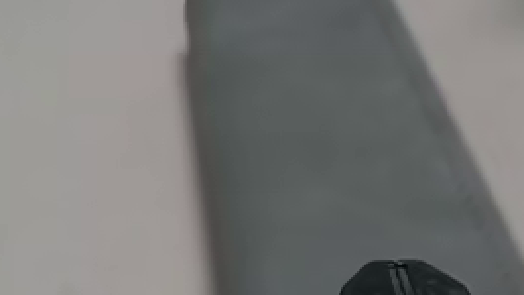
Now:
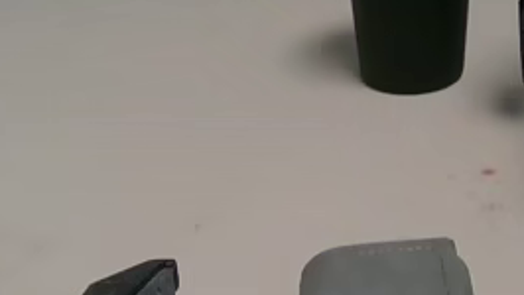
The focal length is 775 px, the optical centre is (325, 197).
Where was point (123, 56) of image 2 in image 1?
out of view
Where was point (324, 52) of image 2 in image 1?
out of view
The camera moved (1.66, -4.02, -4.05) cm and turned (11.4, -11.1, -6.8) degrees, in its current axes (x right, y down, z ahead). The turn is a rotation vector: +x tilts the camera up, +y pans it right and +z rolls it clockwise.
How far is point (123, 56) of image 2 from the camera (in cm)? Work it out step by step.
In image 1: out of view, so can't triangulate
Estimated depth ≈ 52.4 cm
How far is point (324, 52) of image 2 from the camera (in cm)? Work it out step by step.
In image 1: out of view, so can't triangulate
Estimated depth ≈ 49.7 cm
